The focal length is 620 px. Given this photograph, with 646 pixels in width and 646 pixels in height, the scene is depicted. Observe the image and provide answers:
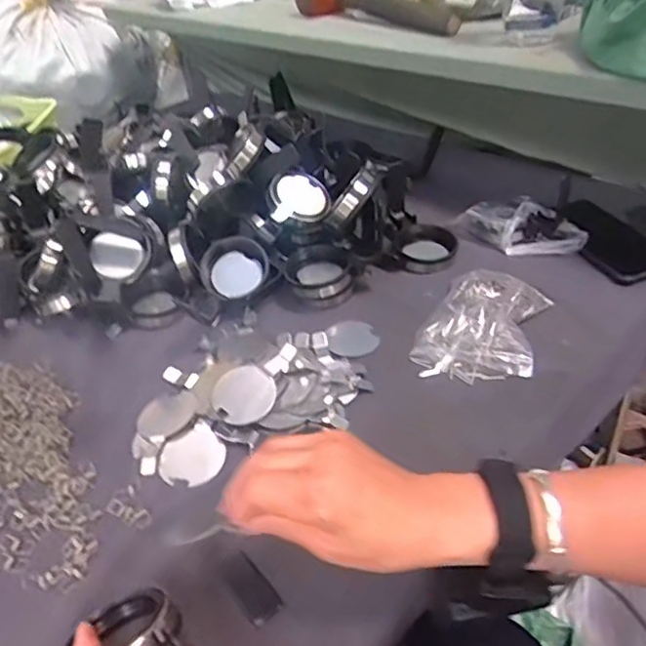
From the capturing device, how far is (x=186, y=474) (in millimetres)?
499

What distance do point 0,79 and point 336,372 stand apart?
0.93 meters

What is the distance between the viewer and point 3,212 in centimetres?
71.6

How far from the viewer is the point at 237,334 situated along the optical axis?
0.61 meters

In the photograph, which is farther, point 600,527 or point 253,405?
point 253,405

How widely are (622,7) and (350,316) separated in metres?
0.40

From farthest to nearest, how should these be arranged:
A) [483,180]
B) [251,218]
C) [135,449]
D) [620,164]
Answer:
[483,180], [620,164], [251,218], [135,449]

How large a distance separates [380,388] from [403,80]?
1.460ft

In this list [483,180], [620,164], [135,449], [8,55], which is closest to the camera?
[135,449]

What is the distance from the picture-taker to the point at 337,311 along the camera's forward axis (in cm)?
66.1

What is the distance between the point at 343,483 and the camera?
0.32 m

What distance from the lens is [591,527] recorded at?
341 millimetres

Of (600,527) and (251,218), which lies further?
(251,218)

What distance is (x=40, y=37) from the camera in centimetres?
112.3

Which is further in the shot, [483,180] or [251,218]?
[483,180]

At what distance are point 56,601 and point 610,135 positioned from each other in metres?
0.69

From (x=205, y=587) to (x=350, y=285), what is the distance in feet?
1.10

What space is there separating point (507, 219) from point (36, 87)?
0.90 meters

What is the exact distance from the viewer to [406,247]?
2.279 feet

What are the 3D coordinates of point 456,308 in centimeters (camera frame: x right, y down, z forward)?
(13.2, -1.4, 60.9)

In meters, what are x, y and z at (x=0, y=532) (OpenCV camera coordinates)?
(-0.245, 0.159, 0.468)

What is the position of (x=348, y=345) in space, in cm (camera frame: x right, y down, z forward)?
(2.7, 2.4, 64.1)

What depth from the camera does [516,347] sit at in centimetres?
55.5
